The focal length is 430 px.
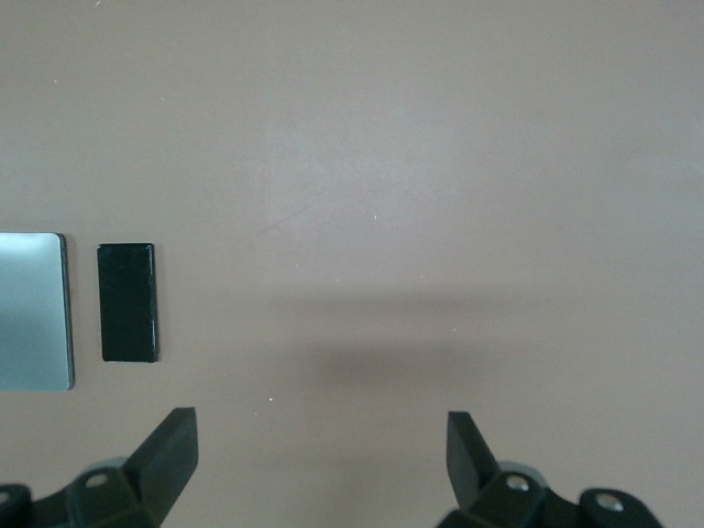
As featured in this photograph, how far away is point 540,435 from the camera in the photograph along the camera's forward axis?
558mm

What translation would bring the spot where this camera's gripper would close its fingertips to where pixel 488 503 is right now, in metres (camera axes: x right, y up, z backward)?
(0.042, 0.004, 0.065)

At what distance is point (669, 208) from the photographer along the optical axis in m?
0.53

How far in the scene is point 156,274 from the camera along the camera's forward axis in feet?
1.83

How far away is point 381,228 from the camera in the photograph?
543mm

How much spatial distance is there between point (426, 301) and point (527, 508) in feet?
1.50

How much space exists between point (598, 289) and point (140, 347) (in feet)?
1.97

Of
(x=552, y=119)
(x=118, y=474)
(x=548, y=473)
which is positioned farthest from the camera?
(x=548, y=473)

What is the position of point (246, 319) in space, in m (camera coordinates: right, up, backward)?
(-0.141, -0.071, -0.558)

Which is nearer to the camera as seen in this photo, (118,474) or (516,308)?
(118,474)

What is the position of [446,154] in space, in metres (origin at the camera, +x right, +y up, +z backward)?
(0.114, 0.139, -0.532)

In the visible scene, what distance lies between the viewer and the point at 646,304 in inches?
21.24

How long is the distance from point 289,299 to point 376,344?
0.13 metres

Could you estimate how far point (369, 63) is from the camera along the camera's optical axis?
0.53 meters

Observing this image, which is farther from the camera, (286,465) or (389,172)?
(286,465)

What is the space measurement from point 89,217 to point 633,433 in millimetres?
768

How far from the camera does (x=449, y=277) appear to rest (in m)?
0.55

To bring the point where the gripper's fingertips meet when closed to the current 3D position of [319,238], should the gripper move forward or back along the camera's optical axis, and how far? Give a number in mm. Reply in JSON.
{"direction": "forward", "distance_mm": 383}

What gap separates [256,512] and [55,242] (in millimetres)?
450

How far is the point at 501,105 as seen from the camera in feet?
1.72

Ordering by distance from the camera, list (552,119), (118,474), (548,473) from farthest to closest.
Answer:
(548,473) > (552,119) > (118,474)

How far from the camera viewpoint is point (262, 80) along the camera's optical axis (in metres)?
0.53

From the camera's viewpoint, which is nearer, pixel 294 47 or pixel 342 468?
pixel 294 47

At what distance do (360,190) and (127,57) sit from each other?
34.1cm

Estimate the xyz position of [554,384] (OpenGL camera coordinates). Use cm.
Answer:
(26.1, -15.5, -55.2)

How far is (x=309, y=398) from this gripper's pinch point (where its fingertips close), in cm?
42.0

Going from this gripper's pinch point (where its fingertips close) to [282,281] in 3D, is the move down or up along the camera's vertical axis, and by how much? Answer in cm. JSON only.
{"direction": "up", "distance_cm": 4.0}
